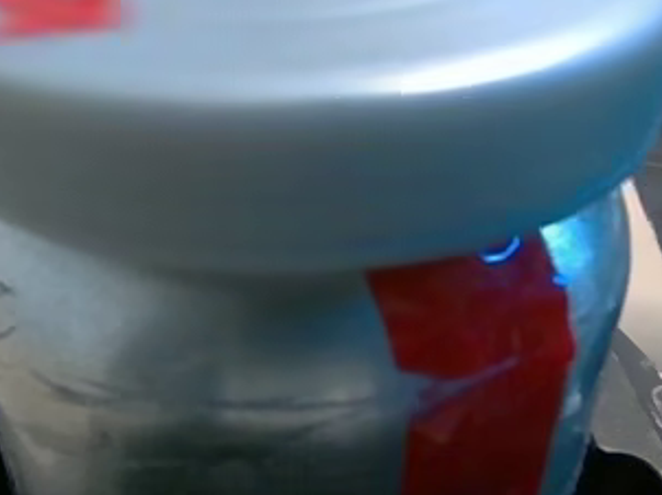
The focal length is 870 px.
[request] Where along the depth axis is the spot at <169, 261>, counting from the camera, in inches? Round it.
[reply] The spot at <169, 261> sits about 2 in away.
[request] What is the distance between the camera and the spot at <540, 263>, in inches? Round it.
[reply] I'd say 3 in.
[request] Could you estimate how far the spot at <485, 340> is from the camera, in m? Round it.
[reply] Its depth is about 0.07 m.
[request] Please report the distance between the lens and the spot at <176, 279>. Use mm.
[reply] The spot at <176, 279> sits about 61 mm away.
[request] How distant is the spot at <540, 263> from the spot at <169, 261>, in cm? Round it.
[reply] Close to 3 cm.
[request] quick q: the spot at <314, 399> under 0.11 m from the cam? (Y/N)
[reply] Y
